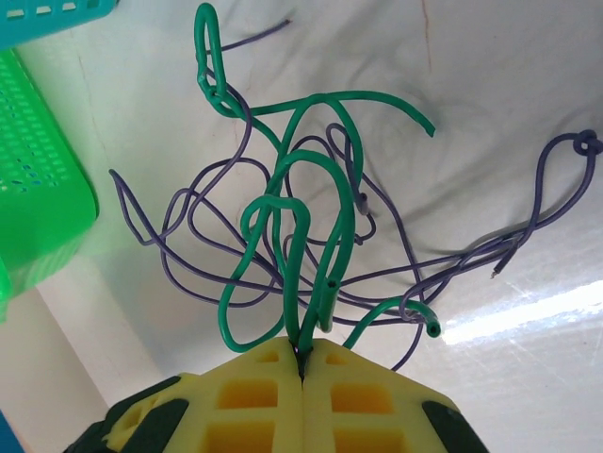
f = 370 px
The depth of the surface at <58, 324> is 717 mm.
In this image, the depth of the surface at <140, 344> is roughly 426 mm.
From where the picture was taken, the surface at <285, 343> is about 86 mm away.
